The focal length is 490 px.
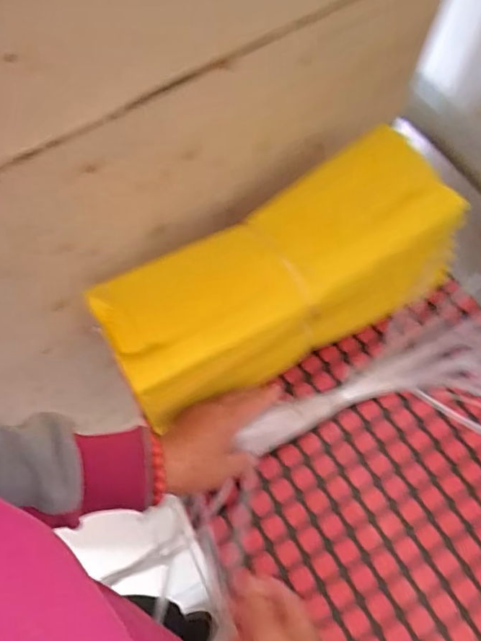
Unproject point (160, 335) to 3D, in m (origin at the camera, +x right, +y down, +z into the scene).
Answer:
(-0.069, 0.013, 0.422)

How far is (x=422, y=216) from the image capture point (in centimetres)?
48.6

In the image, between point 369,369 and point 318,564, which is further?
point 369,369

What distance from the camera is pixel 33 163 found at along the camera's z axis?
0.358 m

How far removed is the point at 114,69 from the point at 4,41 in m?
0.066

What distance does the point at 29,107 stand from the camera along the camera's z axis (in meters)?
0.310

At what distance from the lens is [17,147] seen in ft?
1.112

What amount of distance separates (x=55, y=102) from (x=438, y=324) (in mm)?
444

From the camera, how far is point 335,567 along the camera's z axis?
45.0 cm

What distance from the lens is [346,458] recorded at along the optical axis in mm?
499

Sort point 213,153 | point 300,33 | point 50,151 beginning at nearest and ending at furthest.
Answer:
1. point 50,151
2. point 300,33
3. point 213,153

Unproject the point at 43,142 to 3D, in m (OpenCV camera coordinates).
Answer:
(-0.138, -0.125, 0.346)

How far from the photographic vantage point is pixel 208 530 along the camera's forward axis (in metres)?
0.471

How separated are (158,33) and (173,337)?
0.227 metres

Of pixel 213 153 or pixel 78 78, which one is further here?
pixel 213 153

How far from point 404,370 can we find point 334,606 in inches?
9.48

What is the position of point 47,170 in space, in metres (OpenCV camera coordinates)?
(-0.146, -0.113, 0.372)

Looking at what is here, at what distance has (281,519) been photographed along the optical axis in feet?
1.552

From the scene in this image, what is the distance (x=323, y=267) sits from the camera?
1.537ft

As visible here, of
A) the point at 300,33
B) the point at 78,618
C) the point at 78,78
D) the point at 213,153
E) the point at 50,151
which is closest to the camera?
the point at 78,618

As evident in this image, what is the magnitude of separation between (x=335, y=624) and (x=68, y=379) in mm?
427

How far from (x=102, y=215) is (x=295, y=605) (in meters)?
0.387

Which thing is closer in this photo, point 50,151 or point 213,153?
point 50,151
